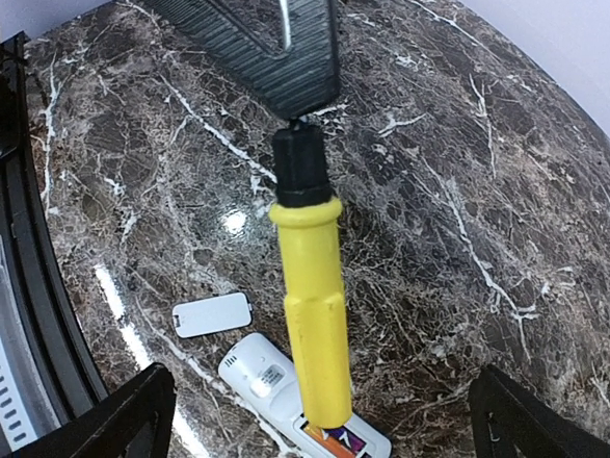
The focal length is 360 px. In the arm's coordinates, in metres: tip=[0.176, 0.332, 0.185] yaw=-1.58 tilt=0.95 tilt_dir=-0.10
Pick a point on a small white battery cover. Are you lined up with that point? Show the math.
Small white battery cover: at (215, 314)
Going straight down, the gripper lands at: (321, 390)
Offset right in the image ≈ -0.064 m
Offset up in the image ≈ 0.053 m
Image right, in the arm's axes = (cos(yaw), sin(yaw)) = (cos(-1.58), sin(-1.58)) = (-0.009, -1.000)
Image up, in the arm's axes = (-sin(yaw), cos(yaw)) = (1.000, -0.009)
Move = offset right · image right + offset up · image up = -0.064 · (-0.009, -1.000) + 0.053 · (1.000, -0.009) = (0.054, 0.064) m
New position = tip + move = (0.176, 0.332) + (0.054, 0.064) = (0.230, 0.396) m
Length of the move = √(0.054² + 0.064²) = 0.084 m
Lined up (within 0.02 m)? 0.084 ≥ 0.02, so no
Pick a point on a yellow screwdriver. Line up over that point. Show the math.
Yellow screwdriver: at (306, 212)
Going straight down, the gripper lands at: (321, 390)
Offset right in the image ≈ -0.008 m
Offset up in the image ≈ 0.041 m
Image right, in the arm's axes = (cos(yaw), sin(yaw)) = (cos(-1.58), sin(-1.58)) = (-0.009, -1.000)
Image up, in the arm's axes = (-sin(yaw), cos(yaw)) = (1.000, -0.009)
Move = offset right · image right + offset up · image up = -0.008 · (-0.009, -1.000) + 0.041 · (1.000, -0.009) = (0.041, 0.008) m
New position = tip + move = (0.176, 0.332) + (0.041, 0.008) = (0.217, 0.340) m
Length of the move = √(0.041² + 0.008²) = 0.042 m
Lined up before moving (within 0.02 m)? 0.042 ≥ 0.02, so no
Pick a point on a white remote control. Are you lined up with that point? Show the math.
White remote control: at (255, 369)
Going straight down, the gripper lands at: (321, 390)
Offset right in the image ≈ -0.030 m
Offset up in the image ≈ 0.013 m
Image right, in the arm's axes = (cos(yaw), sin(yaw)) = (cos(-1.58), sin(-1.58)) = (-0.009, -1.000)
Image up, in the arm's axes = (-sin(yaw), cos(yaw)) = (1.000, -0.009)
Move = offset right · image right + offset up · image up = -0.030 · (-0.009, -1.000) + 0.013 · (1.000, -0.009) = (0.013, 0.030) m
New position = tip + move = (0.176, 0.332) + (0.013, 0.030) = (0.189, 0.362) m
Length of the move = √(0.013² + 0.030²) = 0.033 m
Lined up (within 0.02 m)? 0.033 ≥ 0.02, so no
